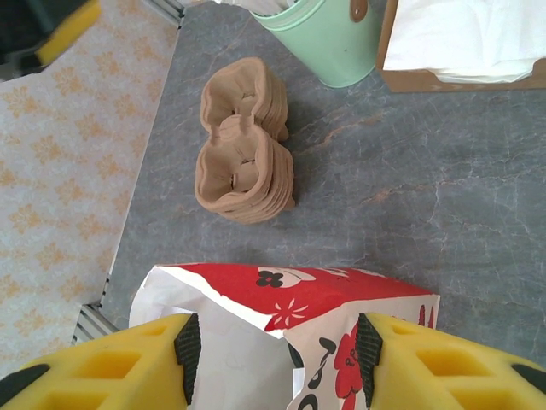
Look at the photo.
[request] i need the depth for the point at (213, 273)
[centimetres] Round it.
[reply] 20 centimetres
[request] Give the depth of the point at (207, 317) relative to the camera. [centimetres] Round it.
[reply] 25 centimetres
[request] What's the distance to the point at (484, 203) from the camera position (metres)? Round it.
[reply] 0.33 metres
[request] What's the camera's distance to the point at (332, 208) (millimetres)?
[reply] 432 millimetres
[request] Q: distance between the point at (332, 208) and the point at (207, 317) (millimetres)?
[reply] 235 millimetres
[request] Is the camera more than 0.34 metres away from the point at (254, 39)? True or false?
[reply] true
